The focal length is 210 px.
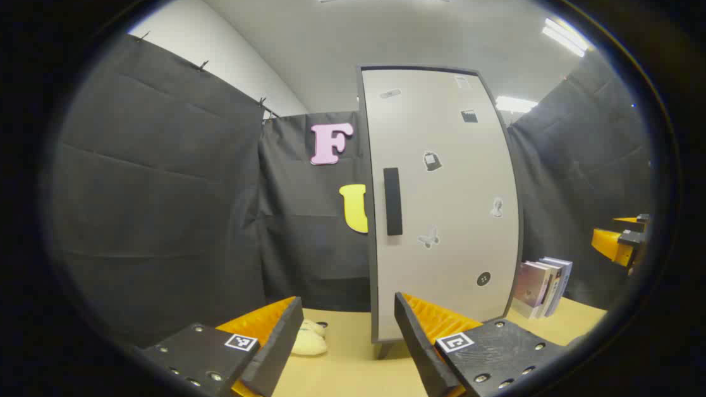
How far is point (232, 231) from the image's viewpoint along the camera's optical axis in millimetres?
1011

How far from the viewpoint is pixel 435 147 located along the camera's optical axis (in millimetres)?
508

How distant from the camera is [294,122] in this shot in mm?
1618

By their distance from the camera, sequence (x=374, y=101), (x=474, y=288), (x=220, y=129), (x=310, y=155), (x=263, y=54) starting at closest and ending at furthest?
(x=474, y=288), (x=374, y=101), (x=220, y=129), (x=310, y=155), (x=263, y=54)

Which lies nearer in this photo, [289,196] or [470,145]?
[470,145]

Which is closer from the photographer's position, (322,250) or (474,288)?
(474,288)

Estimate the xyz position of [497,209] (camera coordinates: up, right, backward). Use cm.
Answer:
(-4.1, 40.7, -46.6)

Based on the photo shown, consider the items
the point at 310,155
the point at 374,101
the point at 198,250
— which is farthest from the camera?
the point at 310,155

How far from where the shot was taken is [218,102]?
1056 mm

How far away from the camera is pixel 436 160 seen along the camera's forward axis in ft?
1.66

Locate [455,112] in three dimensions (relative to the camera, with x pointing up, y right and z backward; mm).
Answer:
(297, 320, -514)

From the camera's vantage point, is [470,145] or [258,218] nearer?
[470,145]

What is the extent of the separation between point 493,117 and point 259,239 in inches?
56.54

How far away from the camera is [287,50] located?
242.2 centimetres

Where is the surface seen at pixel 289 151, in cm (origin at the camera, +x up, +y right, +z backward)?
(41.4, -49.1, -147.8)

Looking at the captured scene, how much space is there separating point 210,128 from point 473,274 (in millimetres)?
1533

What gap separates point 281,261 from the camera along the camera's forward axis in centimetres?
117.0

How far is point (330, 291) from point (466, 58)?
3300 mm

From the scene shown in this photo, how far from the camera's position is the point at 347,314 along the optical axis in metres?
0.86

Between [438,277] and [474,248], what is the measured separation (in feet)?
0.44

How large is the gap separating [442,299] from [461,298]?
60mm

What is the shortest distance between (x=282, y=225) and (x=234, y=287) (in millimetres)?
545

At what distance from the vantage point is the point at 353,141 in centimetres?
156.4
